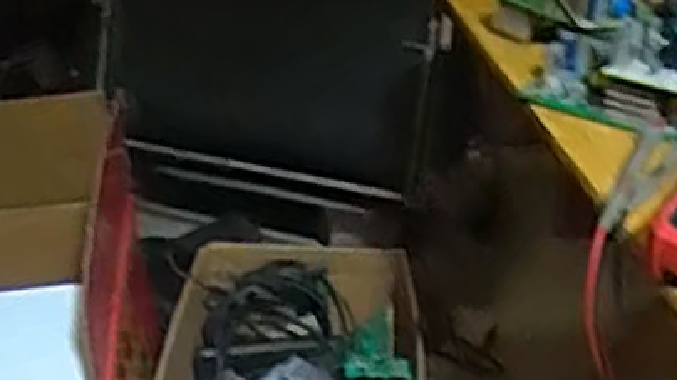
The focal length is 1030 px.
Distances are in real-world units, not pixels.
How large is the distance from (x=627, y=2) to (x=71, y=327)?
20.83 inches

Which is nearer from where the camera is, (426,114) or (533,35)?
(533,35)

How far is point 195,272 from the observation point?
1168 millimetres

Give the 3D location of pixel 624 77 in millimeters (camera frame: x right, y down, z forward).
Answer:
(187, -73, 685)

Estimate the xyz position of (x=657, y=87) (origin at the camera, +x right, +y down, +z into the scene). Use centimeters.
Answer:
(20.8, -6.6, 67.9)

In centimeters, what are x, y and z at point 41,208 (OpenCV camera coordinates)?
(-33.0, 2.1, 113.3)

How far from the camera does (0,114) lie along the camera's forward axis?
3.539 ft

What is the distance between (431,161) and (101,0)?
17.96 inches

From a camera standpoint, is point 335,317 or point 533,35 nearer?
point 533,35

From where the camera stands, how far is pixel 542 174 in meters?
1.566

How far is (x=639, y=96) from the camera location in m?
0.694

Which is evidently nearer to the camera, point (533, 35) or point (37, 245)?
point (533, 35)

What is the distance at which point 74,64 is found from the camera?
154.0cm

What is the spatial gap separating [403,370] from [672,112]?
0.445 metres

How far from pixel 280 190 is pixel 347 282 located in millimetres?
203

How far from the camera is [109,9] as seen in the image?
4.245ft

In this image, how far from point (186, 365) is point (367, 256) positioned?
0.253m

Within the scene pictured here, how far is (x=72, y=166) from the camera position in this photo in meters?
1.107

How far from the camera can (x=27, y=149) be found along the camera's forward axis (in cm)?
109.6

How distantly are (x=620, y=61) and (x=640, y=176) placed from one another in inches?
3.99

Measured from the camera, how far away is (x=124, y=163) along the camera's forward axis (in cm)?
141.6
